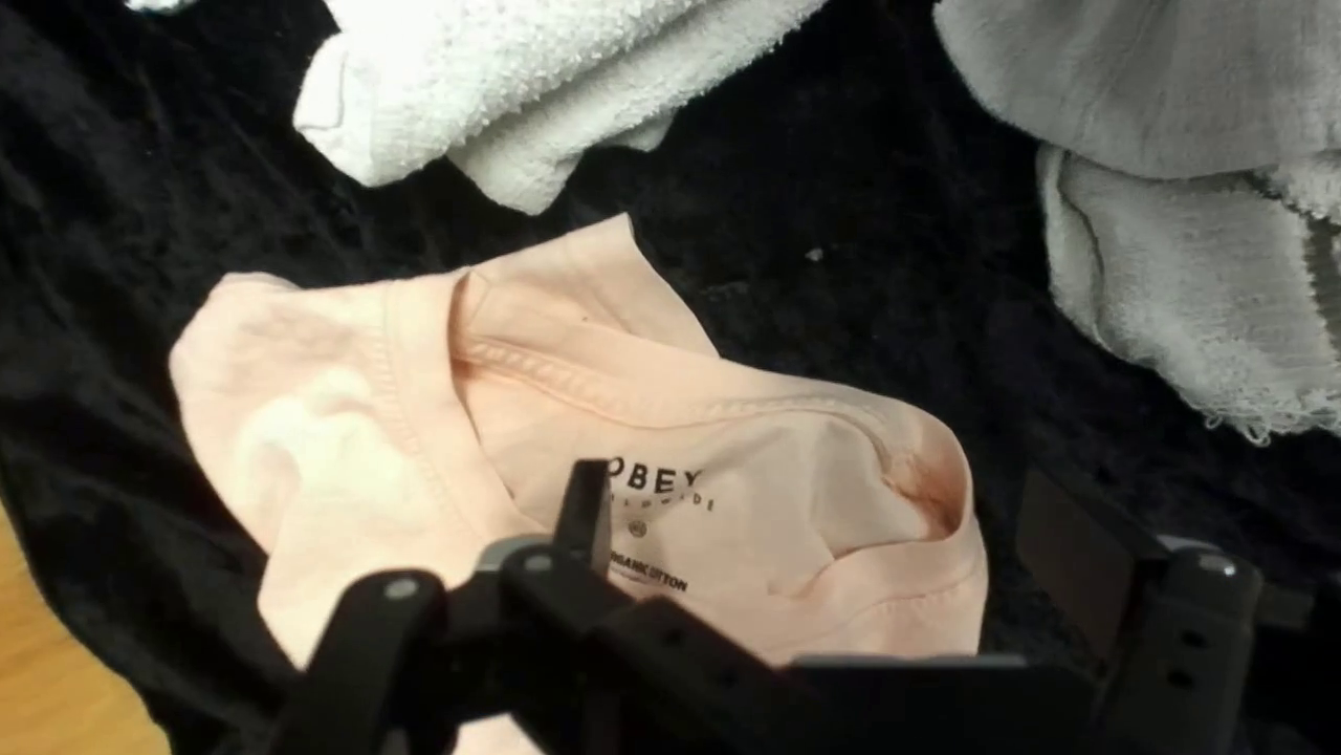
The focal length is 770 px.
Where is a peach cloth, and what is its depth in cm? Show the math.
Pixel: (398, 402)
Endpoints: (190, 444), (954, 437)
Span in pixels = √((954 − 190)² + (444 − 437)²) = 764 px
Physical span ≈ 21.5 cm
Distance from the camera = focal length × physical span / span in pixels = 770 × 21.5 / 764 = 21.7 cm
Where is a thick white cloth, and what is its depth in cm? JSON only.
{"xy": [500, 85], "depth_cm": 18.9}
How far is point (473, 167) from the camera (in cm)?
21.1
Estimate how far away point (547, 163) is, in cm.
21.0
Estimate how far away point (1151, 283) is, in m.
0.207
